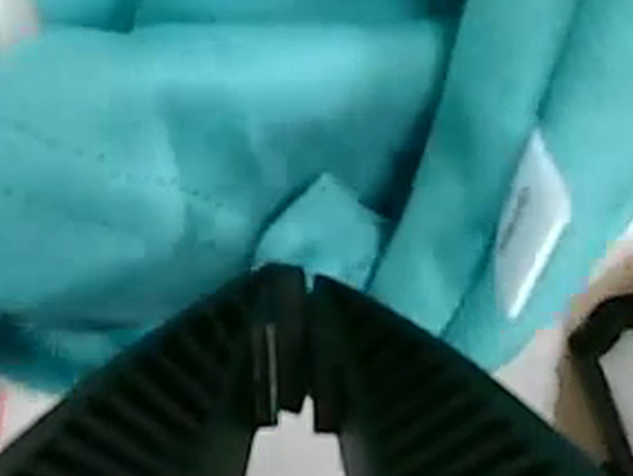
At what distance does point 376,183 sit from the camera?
0.15 m

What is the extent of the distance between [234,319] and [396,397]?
26 millimetres

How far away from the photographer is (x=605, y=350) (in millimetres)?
221

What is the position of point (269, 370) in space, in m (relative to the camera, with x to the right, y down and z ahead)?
(-0.006, 0.016, 0.122)

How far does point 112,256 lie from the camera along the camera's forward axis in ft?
0.43

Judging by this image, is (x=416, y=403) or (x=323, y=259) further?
(x=323, y=259)

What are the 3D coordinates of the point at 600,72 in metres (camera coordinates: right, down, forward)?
(0.035, -0.021, 0.122)

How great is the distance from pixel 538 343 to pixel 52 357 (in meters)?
0.11

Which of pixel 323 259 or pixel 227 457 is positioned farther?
pixel 323 259

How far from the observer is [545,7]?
121mm

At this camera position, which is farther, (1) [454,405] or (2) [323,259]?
(2) [323,259]

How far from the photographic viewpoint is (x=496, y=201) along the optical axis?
0.14 meters

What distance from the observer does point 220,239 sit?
14.1cm

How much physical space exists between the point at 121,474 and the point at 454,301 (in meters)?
0.07

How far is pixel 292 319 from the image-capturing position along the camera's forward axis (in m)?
0.12

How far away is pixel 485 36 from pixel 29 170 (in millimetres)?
58

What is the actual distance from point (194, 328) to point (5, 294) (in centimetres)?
2.5

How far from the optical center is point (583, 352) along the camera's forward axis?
222 mm

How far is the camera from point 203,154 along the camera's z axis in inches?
5.10

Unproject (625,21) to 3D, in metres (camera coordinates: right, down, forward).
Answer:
(0.037, -0.026, 0.118)

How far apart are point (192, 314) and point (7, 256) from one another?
0.93 inches
